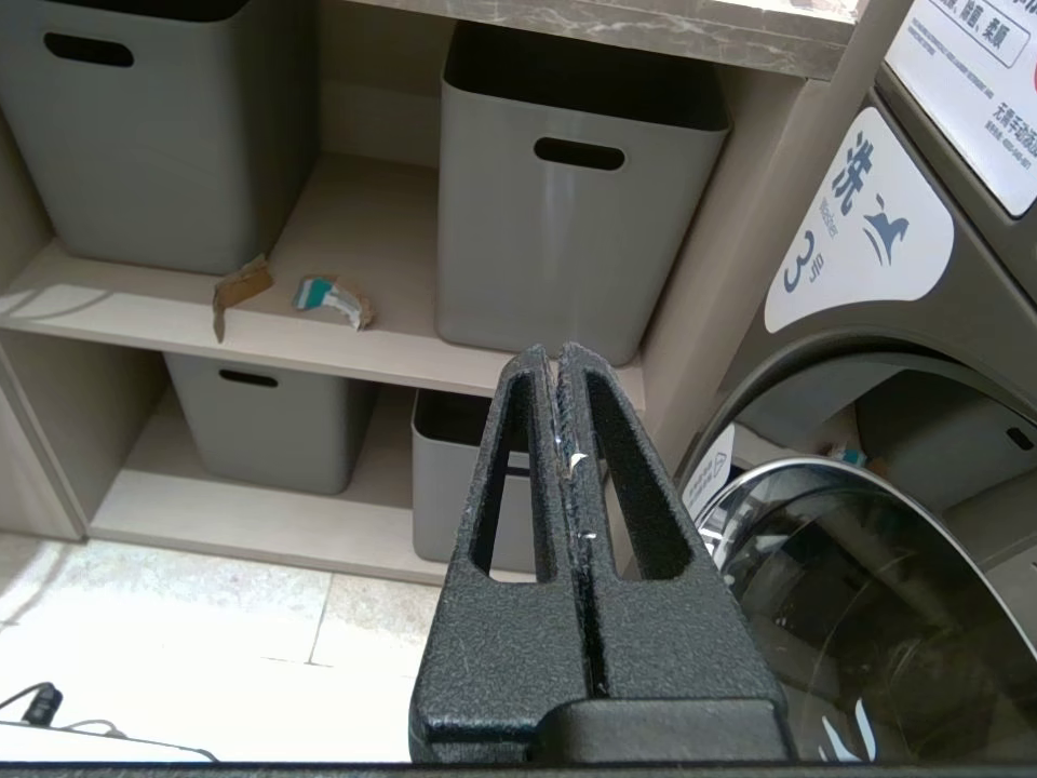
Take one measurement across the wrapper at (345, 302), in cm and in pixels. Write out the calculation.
Physical size ~ 9.1 cm
Edge pixels: (298, 286), (374, 313)
Size in pixels = sqrt((374 - 298)**2 + (313 - 286)**2) = 81 px
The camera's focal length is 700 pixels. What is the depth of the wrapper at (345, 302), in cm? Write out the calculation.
Depth = focal length * physical size / size in pixels = 700 * 9.1 / 81 = 78.6 cm
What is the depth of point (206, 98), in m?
0.645
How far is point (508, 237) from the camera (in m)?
0.662
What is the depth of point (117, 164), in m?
0.697
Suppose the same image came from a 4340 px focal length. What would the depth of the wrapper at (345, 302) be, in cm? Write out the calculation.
Depth = focal length * physical size / size in pixels = 4340 * 9.1 / 81 = 487.6 cm
